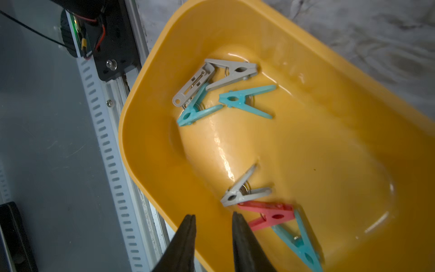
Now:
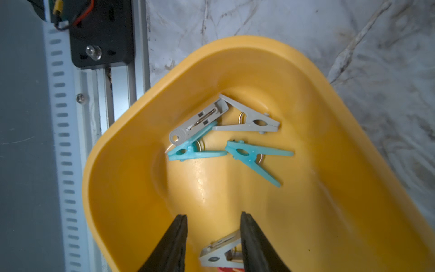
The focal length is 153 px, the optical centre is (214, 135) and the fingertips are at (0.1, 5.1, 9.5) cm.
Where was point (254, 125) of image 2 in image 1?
[236, 73]
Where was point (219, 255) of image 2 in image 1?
[235, 191]
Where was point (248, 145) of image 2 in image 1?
[236, 91]
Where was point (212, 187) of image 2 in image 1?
[218, 139]
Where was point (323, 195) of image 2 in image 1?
[313, 112]
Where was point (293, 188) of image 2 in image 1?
[285, 115]
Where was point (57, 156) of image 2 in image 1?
[103, 154]
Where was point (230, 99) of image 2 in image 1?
[213, 59]
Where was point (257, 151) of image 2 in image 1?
[244, 93]
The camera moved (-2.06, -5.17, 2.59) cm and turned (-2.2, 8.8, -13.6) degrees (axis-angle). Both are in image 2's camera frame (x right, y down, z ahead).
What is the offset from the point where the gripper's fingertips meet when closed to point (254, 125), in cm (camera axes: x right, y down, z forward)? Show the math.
In image 1: (236, 73)
Lens distortion: small, but non-square pixels can throw off triangulation
Estimated depth: about 12.7 cm
Right of the camera = (x - centre x) * depth / focal length = (254 - 214) * 12.7 / 153 = 3.3 cm
Down from the camera = (y - centre y) * depth / focal length = (125 - 135) * 12.7 / 153 = -0.8 cm
Offset = (right, down, depth) - fingertips = (3.3, -0.8, 12.7) - (0.1, 5.1, 9.5) = (3.2, -5.9, 3.2) cm
Is that point where the fingertips would close? no
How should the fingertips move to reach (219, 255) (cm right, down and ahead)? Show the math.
In image 1: (235, 191)
Lens distortion: small
Without the rotation = (235, 191) rotated by (2.2, -8.8, 13.6) degrees = (199, 185)
Parallax in y = 185 - 255 = -70 px
Pixels from centre = 185 - 135 = 50 px
Depth = (focal length * move down - pixels from centre * move ahead) / parallax = (153 * (-5.17) - 50 * 2.59) / (-70) = (-791.01 - 129.5) / (-70) = -920.51 / (-70) = 13.2 cm
Right of the camera: about 0.4 cm
Down from the camera: about 9.7 cm
Offset = (right, down, depth) - fingertips = (0.4, 9.7, 13.2) - (0.1, 5.1, 9.5) = (0.3, 4.6, 3.7) cm
Is that point where the fingertips would close? no
